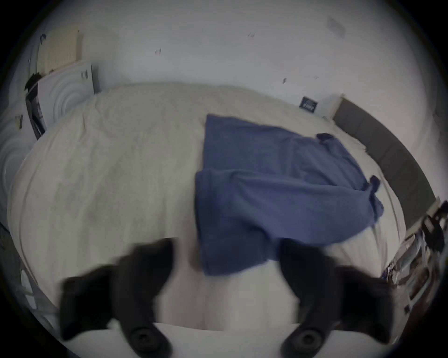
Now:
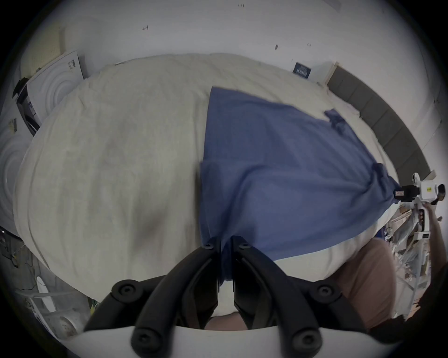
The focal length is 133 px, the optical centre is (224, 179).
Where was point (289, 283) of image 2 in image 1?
on the gripper
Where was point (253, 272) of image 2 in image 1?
on the gripper
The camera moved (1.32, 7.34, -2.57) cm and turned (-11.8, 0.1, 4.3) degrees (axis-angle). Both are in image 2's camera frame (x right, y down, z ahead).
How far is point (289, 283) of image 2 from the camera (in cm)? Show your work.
Same point in image 1: it moves with the camera, so can't triangulate
Depth ≈ 4.6 cm
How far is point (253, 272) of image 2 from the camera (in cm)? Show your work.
Same point in image 1: it moves with the camera, so can't triangulate
Depth ≈ 6.0 cm
